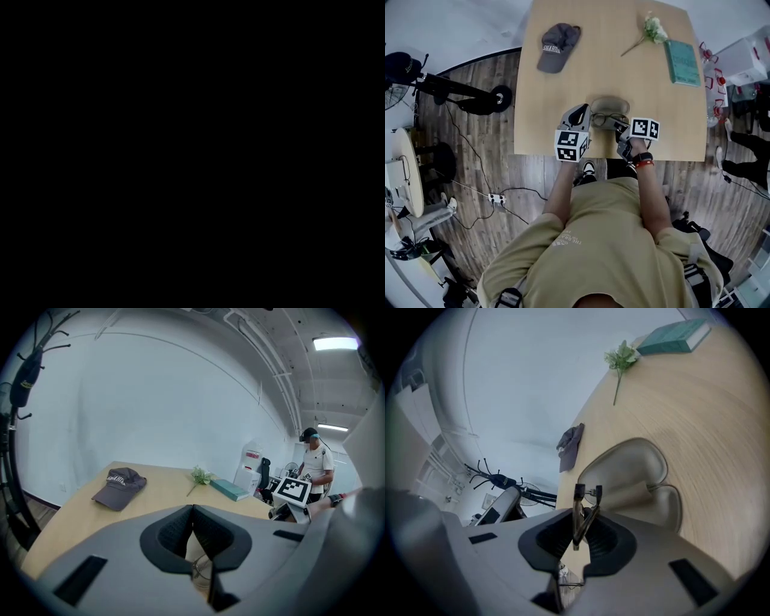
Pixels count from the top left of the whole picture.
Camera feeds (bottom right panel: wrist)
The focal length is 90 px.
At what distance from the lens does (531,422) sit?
3.129 ft

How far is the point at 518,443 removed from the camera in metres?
1.218

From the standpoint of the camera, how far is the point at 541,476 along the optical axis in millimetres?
2014

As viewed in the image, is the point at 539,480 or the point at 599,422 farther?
the point at 539,480

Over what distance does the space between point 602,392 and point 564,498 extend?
0.639 m

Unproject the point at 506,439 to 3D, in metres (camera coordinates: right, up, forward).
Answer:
(-1.108, 0.345, 1.175)

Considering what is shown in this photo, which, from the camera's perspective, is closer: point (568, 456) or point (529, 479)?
point (568, 456)

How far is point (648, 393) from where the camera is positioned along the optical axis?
0.165m

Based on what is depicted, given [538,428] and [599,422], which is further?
[538,428]

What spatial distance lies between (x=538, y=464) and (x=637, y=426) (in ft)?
5.631

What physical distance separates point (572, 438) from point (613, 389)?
31.4 cm

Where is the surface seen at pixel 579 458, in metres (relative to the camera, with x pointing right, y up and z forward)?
(0.007, 0.017, 0.418)

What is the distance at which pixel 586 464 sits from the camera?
340 mm

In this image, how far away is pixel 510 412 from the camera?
2.772 feet

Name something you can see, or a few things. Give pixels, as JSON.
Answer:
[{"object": "glasses", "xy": [578, 494]}, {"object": "worktop", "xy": [713, 423]}]

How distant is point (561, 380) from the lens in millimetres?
617

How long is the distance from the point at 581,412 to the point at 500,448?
152.9 cm

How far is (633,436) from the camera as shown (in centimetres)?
18.2
